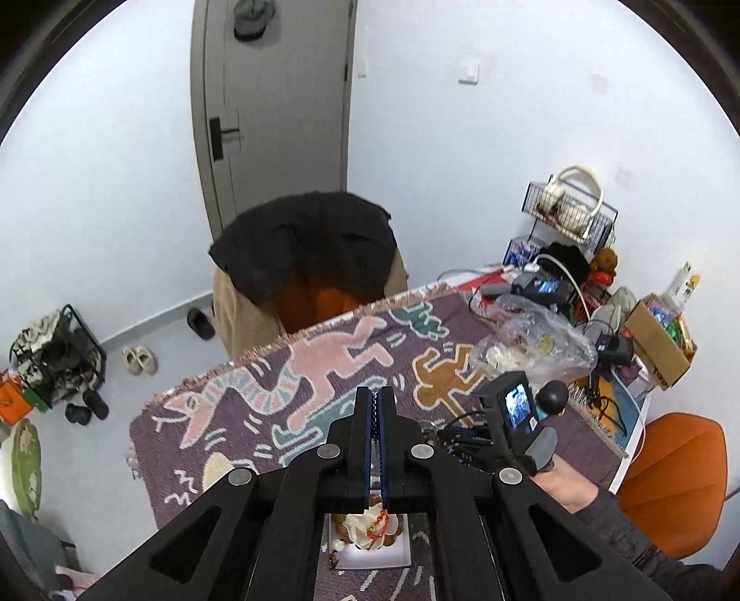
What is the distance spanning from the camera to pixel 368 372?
51.6 cm

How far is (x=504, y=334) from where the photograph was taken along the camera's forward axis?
0.537 m

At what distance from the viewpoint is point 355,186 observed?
160.9 cm

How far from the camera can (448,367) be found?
53.2 cm

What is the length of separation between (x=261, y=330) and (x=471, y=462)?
1.737 ft

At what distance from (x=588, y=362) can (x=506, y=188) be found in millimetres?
686

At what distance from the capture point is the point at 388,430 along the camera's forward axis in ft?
0.306

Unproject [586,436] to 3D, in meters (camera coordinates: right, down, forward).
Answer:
(0.431, 0.231, 0.418)

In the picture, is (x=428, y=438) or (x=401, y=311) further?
(x=401, y=311)

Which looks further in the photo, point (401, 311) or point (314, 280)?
point (314, 280)

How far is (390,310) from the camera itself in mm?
611

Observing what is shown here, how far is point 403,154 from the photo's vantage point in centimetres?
117.9

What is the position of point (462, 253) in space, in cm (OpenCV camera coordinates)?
(38.6, -29.0, 115.1)

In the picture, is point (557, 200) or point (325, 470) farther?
point (557, 200)

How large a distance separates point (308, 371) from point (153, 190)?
4.372ft

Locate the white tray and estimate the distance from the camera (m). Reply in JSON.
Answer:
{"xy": [398, 555], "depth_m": 0.292}

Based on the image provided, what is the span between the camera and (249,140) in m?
1.159

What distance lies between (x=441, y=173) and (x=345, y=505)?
1.233 metres
